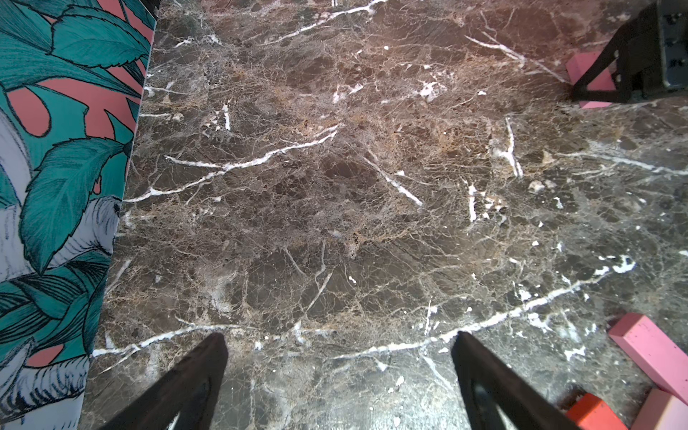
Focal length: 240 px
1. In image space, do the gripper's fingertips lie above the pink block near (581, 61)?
No.
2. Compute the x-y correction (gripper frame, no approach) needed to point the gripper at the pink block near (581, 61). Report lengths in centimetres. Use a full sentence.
Move the gripper 28.3 centimetres to the right and 10.4 centimetres up.
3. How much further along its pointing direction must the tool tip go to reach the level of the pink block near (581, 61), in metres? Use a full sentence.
Projected onto the approach axis, the distance from the fingertips to the pink block near (581, 61) comes to 0.257 metres.
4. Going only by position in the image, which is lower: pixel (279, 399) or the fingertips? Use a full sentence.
In the image, pixel (279, 399) appears lower than the fingertips.
